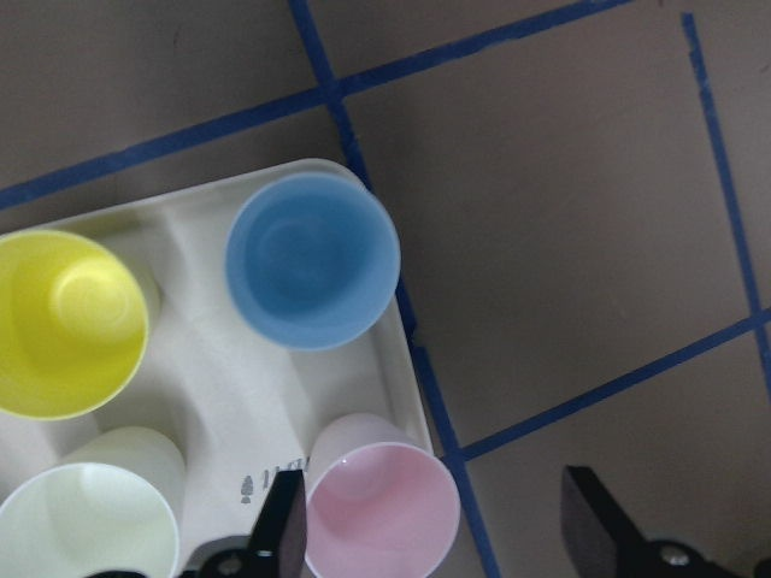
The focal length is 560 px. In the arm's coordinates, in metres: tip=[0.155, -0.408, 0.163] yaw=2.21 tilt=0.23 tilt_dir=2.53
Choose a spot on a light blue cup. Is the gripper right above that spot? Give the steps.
Light blue cup: at (311, 259)
Going straight down, the gripper lands at: (345, 375)
Gap right in the image ≈ -0.020 m
Gap up in the image ≈ 0.071 m
Image right, in the arm's axes = (cos(yaw), sin(yaw)) = (cos(2.21), sin(2.21)) = (-0.597, 0.803)
Image up, in the arm's axes = (-sin(yaw), cos(yaw)) = (-0.803, -0.597)
Move = gap right × image right + gap up × image up = -0.020 × (-0.597, 0.803) + 0.071 × (-0.803, -0.597) = (-0.045, -0.058) m
New position = tip + move = (0.155, -0.408) + (-0.045, -0.058) = (0.110, -0.466) m
Length of the move = √((-0.045)² + (-0.058)²) = 0.073 m
Lined up (within 0.02 m)? 0.073 ≥ 0.02, so no
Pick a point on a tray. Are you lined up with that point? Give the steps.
Tray: at (245, 403)
Going straight down, the gripper lands at: (345, 375)
Gap right in the image ≈ -0.060 m
Gap up in the image ≈ -0.013 m
Image right, in the arm's axes = (cos(yaw), sin(yaw)) = (cos(2.21), sin(2.21)) = (-0.597, 0.803)
Image up, in the arm's axes = (-sin(yaw), cos(yaw)) = (-0.803, -0.597)
Move = gap right × image right + gap up × image up = -0.060 × (-0.597, 0.803) + (-0.013) × (-0.803, -0.597) = (0.046, -0.040) m
New position = tip + move = (0.155, -0.408) + (0.046, -0.040) = (0.201, -0.448) m
Length of the move = √(0.046² + (-0.040)²) = 0.061 m
Lined up (within 0.02 m)? 0.061 ≥ 0.02, so no
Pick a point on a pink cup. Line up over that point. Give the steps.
Pink cup: at (383, 505)
Going straight down, the gripper lands at: (345, 375)
Gap right in the image ≈ 0.020 m
Gap up in the image ≈ -0.079 m
Image right, in the arm's axes = (cos(yaw), sin(yaw)) = (cos(2.21), sin(2.21)) = (-0.597, 0.803)
Image up, in the arm's axes = (-sin(yaw), cos(yaw)) = (-0.803, -0.597)
Move = gap right × image right + gap up × image up = 0.020 × (-0.597, 0.803) + (-0.079) × (-0.803, -0.597) = (0.051, 0.063) m
New position = tip + move = (0.155, -0.408) + (0.051, 0.063) = (0.206, -0.345) m
Length of the move = √(0.051² + 0.063²) = 0.081 m
Lined up before moving (within 0.02 m)? 0.081 ≥ 0.02, so no
